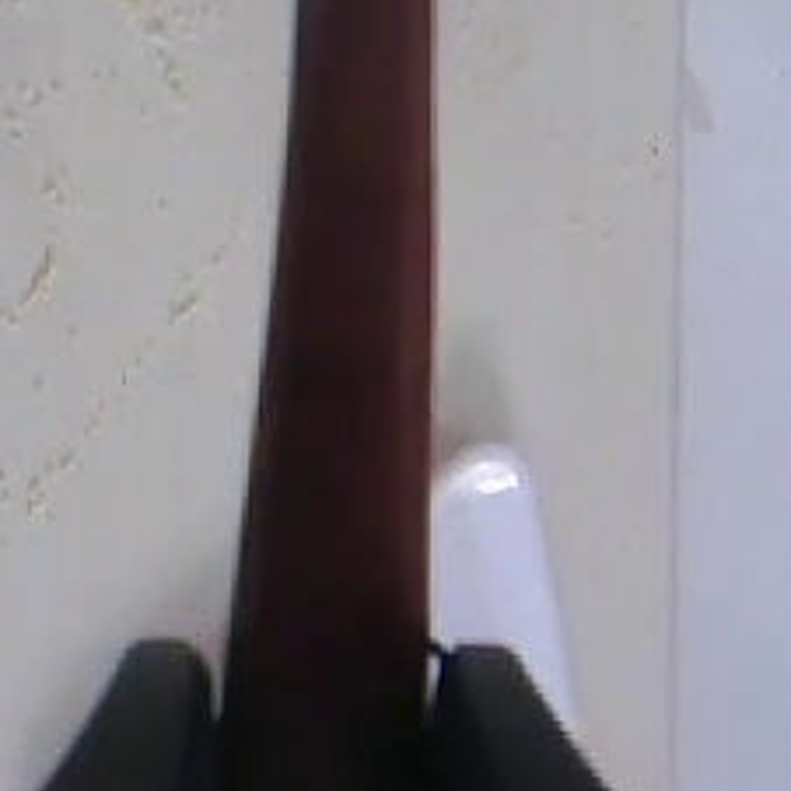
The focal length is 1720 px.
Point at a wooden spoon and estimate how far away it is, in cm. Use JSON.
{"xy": [330, 579], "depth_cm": 11.0}
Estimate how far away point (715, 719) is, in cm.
66.0
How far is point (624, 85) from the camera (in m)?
0.535
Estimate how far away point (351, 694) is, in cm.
11.0
